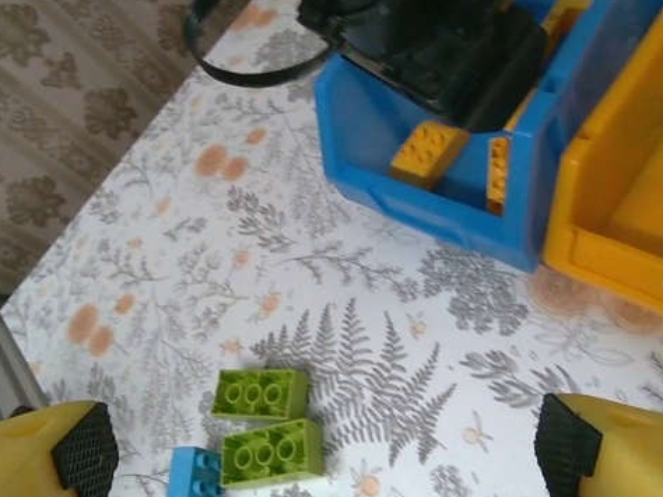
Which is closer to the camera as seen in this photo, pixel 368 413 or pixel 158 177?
pixel 368 413

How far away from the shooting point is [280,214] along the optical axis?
468 millimetres

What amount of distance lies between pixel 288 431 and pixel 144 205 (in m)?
0.319

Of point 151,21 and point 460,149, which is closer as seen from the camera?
point 460,149

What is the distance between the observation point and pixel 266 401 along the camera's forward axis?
36.5cm

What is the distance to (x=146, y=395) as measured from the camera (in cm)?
44.8

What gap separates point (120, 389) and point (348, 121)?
0.296 m

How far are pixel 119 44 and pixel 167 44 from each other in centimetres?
6.3

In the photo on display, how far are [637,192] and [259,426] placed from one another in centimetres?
28.6

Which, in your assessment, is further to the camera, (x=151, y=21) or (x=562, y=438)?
(x=151, y=21)

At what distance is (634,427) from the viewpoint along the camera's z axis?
7.9 cm

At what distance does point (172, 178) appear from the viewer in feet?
1.864

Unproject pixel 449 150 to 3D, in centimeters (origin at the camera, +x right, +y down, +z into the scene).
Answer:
(8.5, -7.0, 39.0)

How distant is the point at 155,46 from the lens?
26.55 inches

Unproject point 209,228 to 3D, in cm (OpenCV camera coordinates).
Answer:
(-11.4, -1.9, 50.4)

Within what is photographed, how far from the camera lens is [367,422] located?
0.350m

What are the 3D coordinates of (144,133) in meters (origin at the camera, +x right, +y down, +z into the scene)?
(-0.222, -0.136, 0.636)

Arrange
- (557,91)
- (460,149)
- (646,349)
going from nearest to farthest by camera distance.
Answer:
(557,91) < (646,349) < (460,149)

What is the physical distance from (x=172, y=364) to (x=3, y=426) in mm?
383

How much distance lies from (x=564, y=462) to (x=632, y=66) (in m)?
0.262

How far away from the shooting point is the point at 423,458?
12.73 inches

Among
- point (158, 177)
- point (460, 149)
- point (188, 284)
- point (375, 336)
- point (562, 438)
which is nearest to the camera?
point (562, 438)

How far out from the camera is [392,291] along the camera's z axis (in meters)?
0.383
